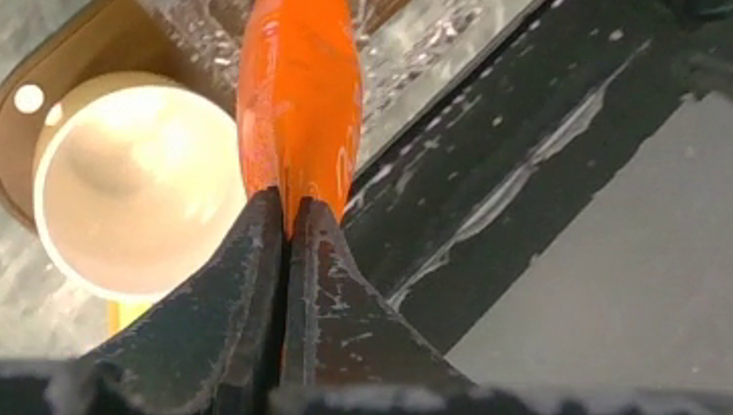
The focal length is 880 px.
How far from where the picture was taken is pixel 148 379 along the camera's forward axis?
7.5 centimetres

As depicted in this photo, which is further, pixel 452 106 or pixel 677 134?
pixel 677 134

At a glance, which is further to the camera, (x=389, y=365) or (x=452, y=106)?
(x=452, y=106)

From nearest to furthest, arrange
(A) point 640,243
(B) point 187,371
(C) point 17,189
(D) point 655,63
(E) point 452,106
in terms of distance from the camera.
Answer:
(B) point 187,371 < (C) point 17,189 < (E) point 452,106 < (D) point 655,63 < (A) point 640,243

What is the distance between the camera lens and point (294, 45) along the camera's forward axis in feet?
0.606

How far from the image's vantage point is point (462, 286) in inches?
20.90

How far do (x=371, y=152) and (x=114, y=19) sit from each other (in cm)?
16.4

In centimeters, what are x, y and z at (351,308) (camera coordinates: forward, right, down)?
(9.5, -0.2, 1.1)

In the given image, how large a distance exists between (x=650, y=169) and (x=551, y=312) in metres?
0.111

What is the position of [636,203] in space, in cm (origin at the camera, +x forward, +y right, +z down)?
(56.8, 17.2, -0.4)

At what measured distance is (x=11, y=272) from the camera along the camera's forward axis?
0.431 metres

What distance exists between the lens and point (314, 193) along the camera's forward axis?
14.8 centimetres

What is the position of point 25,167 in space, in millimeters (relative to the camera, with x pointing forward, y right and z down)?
(393, -156, -19)

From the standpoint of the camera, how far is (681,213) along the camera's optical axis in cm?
58.5

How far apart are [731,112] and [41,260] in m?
0.437

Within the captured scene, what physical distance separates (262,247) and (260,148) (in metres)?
0.046

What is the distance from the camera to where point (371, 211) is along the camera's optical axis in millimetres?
499

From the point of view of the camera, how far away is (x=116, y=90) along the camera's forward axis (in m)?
0.302

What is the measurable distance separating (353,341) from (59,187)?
27.3 centimetres

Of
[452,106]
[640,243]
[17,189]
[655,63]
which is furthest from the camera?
[640,243]

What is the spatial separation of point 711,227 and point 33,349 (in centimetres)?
43.3

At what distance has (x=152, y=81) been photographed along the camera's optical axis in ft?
1.041
